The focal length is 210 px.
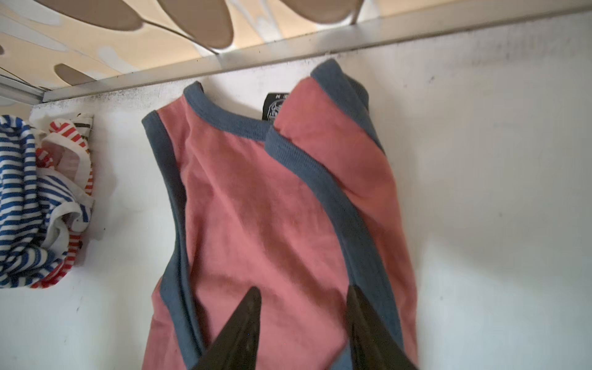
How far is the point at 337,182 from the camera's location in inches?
5.16

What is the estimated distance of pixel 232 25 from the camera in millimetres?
198

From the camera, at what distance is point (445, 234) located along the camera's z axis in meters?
0.12

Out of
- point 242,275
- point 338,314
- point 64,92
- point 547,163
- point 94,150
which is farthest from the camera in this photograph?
point 64,92

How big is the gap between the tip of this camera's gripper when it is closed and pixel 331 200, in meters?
0.06

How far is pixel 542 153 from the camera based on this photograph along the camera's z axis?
11.0cm

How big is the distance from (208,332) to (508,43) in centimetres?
28.4

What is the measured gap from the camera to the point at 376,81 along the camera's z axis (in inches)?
5.88

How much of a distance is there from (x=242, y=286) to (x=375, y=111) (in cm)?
16.0

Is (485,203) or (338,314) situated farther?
(485,203)

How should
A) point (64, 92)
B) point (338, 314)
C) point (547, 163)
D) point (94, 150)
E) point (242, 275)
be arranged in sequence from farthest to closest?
1. point (64, 92)
2. point (94, 150)
3. point (242, 275)
4. point (547, 163)
5. point (338, 314)

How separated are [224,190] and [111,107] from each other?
0.26 metres

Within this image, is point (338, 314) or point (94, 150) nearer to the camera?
point (338, 314)

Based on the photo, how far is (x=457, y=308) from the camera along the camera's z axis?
0.12 metres

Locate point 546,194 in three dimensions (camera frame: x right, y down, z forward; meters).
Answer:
(0.127, 0.007, 0.108)

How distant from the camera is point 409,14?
159mm

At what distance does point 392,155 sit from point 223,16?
0.623ft

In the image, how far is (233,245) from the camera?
0.558ft

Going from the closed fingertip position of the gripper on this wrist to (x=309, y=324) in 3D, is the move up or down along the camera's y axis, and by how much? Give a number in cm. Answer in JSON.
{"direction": "down", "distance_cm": 4.0}

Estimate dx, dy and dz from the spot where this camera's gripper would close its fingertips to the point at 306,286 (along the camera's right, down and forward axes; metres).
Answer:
(0.005, 0.017, 0.046)

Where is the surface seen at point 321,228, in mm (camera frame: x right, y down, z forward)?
(14, 31, 142)

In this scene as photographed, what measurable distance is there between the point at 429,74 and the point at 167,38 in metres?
0.26

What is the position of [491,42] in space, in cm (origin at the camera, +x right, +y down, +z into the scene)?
(11.5, -7.9, 12.6)

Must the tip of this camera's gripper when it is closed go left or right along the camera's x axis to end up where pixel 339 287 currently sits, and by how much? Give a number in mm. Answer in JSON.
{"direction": "right", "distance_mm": 26}

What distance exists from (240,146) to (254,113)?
34 millimetres

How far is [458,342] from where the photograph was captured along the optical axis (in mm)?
113
